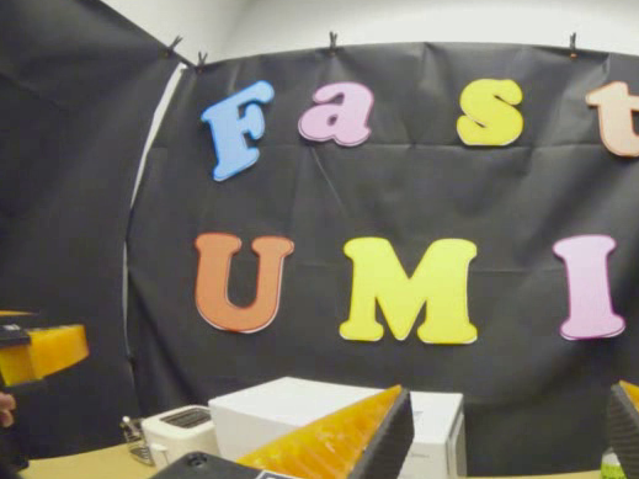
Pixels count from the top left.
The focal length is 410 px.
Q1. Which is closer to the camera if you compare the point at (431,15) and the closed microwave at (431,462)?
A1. The closed microwave at (431,462).

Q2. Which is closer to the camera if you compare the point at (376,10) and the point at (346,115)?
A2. The point at (346,115).

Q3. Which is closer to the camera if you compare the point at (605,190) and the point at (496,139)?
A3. The point at (605,190).

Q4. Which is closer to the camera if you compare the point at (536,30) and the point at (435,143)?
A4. The point at (435,143).

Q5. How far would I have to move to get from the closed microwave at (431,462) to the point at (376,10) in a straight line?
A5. 2.237 meters.

